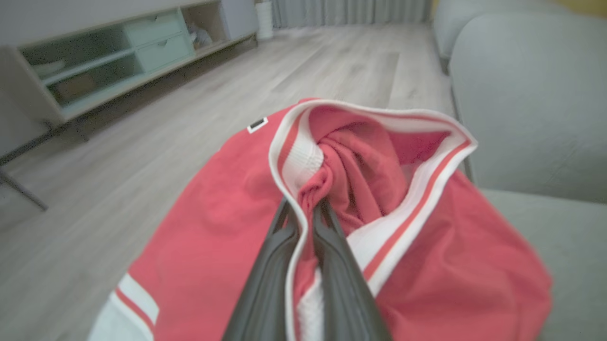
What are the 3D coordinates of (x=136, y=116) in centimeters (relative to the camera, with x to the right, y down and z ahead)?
(-105.1, -40.4, 142.6)

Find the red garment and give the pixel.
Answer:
[213,237]

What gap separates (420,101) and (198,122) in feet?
3.861

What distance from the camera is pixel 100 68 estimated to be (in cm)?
144.5

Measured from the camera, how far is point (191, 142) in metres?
1.106

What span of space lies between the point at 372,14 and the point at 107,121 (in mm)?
3033

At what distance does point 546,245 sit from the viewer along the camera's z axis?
0.174 meters

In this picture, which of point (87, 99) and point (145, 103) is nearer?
point (87, 99)

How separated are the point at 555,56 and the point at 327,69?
4.452 ft

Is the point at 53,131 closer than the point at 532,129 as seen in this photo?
No

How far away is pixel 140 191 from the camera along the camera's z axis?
881 millimetres

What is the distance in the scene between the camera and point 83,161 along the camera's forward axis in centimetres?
109.6

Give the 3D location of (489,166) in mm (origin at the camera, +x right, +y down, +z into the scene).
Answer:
(391, -29, 478)

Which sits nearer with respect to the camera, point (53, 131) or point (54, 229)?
point (54, 229)

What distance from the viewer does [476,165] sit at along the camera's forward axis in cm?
53.8

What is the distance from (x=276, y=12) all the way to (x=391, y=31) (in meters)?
1.672

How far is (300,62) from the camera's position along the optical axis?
1.901 m

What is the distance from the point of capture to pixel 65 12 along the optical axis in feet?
4.093
